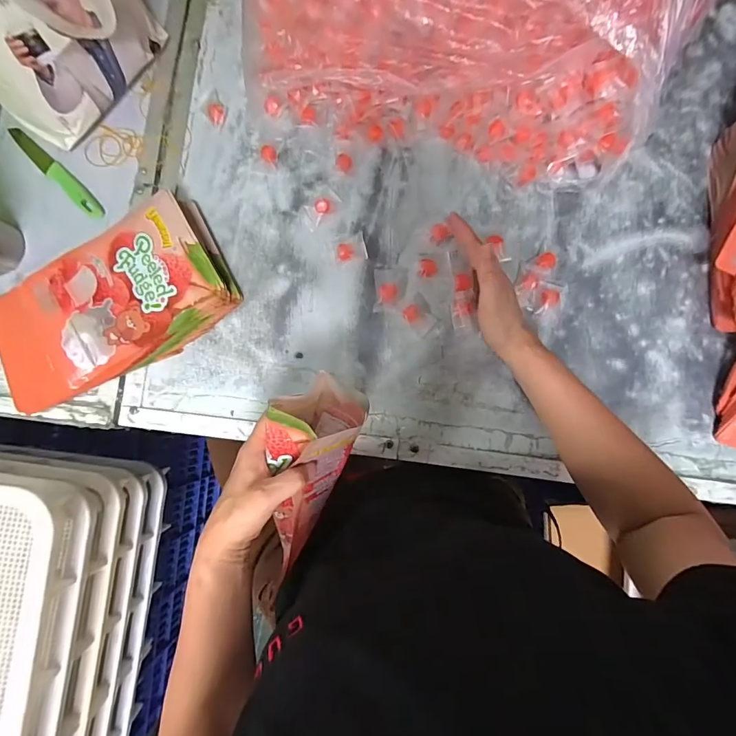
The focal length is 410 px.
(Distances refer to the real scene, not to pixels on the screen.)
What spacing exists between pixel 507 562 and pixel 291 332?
371 mm

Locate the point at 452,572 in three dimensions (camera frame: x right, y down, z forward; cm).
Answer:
(9.7, 23.3, 46.6)

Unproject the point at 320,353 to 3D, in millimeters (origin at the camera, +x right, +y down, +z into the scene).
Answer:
(-61, -19, 524)

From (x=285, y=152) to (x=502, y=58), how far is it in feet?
0.928

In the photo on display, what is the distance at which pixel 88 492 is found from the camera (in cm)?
52.6

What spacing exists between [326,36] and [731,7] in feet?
1.774

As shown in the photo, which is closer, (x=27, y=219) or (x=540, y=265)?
(x=540, y=265)

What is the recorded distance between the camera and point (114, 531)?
0.566 metres

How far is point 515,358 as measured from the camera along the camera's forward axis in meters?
0.431

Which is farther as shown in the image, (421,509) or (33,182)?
(33,182)

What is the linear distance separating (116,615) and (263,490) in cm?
44.8

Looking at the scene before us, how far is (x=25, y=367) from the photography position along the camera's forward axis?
1.693ft

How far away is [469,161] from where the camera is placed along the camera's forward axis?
0.534 metres

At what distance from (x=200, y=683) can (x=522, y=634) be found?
312 mm

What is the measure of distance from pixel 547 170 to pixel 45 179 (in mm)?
665

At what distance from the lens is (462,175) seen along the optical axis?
53.7cm

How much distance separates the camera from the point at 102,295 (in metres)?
0.508

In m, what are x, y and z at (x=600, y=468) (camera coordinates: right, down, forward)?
(0.234, 0.101, 0.411)

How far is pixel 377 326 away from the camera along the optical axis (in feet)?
1.700

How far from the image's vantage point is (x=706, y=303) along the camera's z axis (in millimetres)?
502
